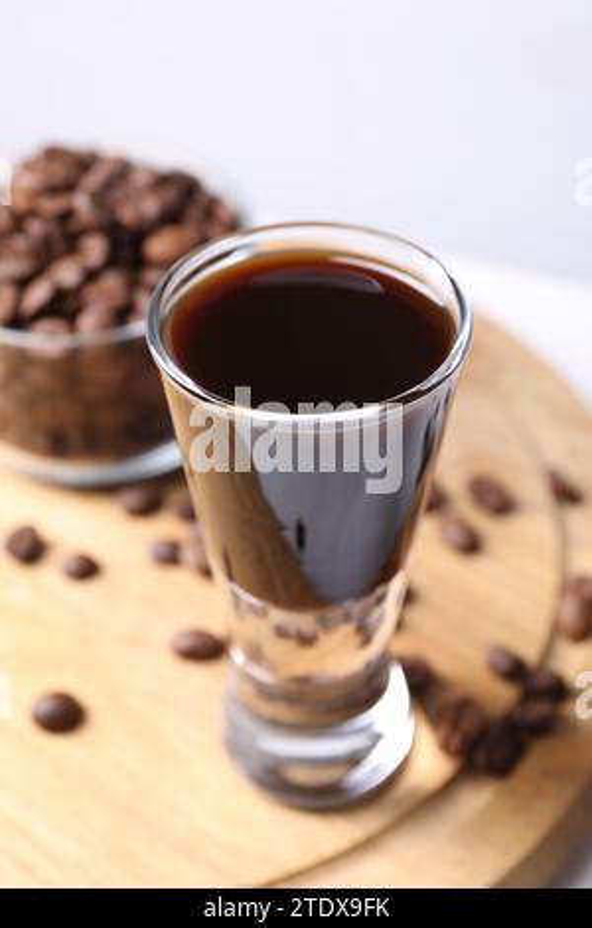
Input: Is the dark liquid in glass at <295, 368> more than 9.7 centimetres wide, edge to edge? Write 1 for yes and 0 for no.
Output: 0
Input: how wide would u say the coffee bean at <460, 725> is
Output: 0.9 centimetres.
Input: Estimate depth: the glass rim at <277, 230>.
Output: 38.2 centimetres.
